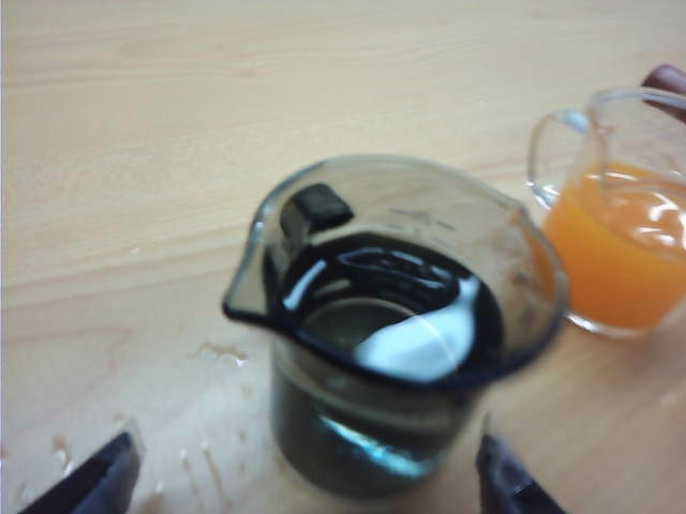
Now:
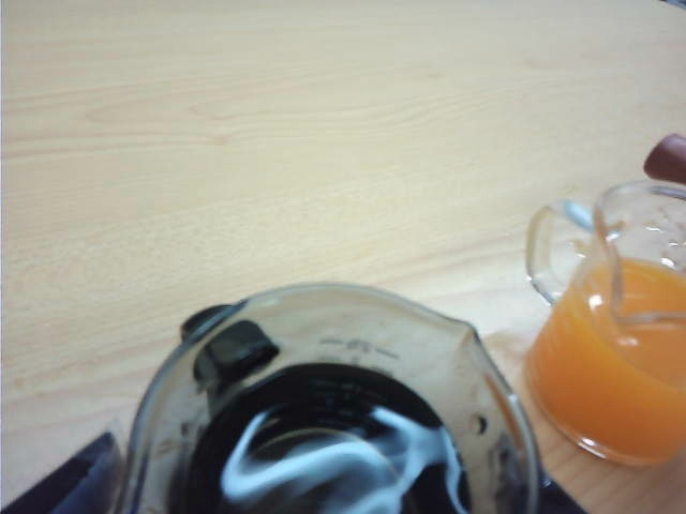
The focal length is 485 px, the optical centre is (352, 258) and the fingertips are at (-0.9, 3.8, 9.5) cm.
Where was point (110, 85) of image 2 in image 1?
[140, 24]
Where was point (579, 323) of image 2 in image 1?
[574, 209]
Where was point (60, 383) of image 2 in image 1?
[123, 260]
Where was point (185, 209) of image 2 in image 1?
[218, 130]
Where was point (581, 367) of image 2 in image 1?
[575, 248]
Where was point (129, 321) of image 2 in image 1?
[177, 216]
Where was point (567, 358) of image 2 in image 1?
[563, 242]
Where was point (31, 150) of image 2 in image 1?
[74, 77]
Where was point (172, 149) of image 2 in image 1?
[201, 80]
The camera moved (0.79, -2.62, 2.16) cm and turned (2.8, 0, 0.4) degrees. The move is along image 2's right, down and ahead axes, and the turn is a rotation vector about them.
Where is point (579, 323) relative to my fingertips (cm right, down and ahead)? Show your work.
In image 1: (574, 209)
Lens distortion: small
Without the rotation = (574, 209) rotated by (-2.8, 0, -0.4) degrees = (573, 231)
Disparity in y = 231 - 323 = -92 px
Pixels from centre = 231 - 258 = -27 px
Depth = (focal length * move down - pixels from centre * move ahead) / disparity = (485 * (-2.62) - (-27) * 2.16) / (-92) = (-1270.7 - (-58.32)) / (-92) = -1212.38 / (-92) = 13.2 cm
Right of the camera = (x - centre x) * depth / focal length = (579 - 352) * 13.2 / 485 = 6.2 cm
Down from the camera = (y - centre y) * depth / focal length = (323 - 258) * 13.2 / 485 = 1.8 cm
From the fingertips = (right, down, depth) - fingertips = (6.2, 1.8, 13.2) - (-0.9, 3.8, 9.5) = (7.1, -2.0, 3.7) cm
Between the fingers? no
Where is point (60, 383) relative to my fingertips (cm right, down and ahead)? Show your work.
In image 1: (123, 260)
Lens distortion: small
Without the rotation = (123, 260) rotated by (-2.8, 0, -0.4) degrees = (123, 285)
Disparity in y = 285 - 383 = -98 px
Pixels from centre = 285 - 258 = 27 px
Depth = (focal length * move down - pixels from centre * move ahead) / disparity = (485 * (-2.62) - 27 * 2.16) / (-98) = (-1270.7 - 58.32) / (-98) = -1329.02 / (-98) = 13.6 cm
Right of the camera = (x - centre x) * depth / focal length = (60 - 352) * 13.6 / 485 = -8.2 cm
Down from the camera = (y - centre y) * depth / focal length = (383 - 258) * 13.6 / 485 = 3.5 cm
From the fingertips = (right, down, depth) - fingertips = (-8.2, 3.5, 13.6) - (-0.9, 3.8, 9.5) = (-7.3, -0.3, 4.1) cm
Between the fingers? no
